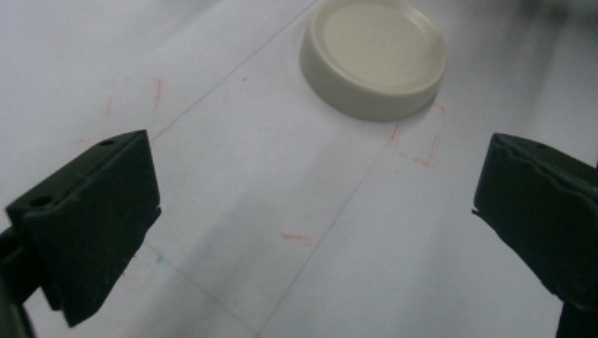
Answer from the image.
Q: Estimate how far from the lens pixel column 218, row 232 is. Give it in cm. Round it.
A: Approx. 14 cm
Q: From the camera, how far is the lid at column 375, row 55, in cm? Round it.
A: Approx. 17 cm
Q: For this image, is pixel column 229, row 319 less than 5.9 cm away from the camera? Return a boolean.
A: False
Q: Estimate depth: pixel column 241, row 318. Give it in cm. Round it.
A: Approx. 12 cm
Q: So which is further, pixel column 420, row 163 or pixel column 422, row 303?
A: Pixel column 420, row 163
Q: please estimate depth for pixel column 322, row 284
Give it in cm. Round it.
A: Approx. 13 cm
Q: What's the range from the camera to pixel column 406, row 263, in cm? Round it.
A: Approx. 14 cm
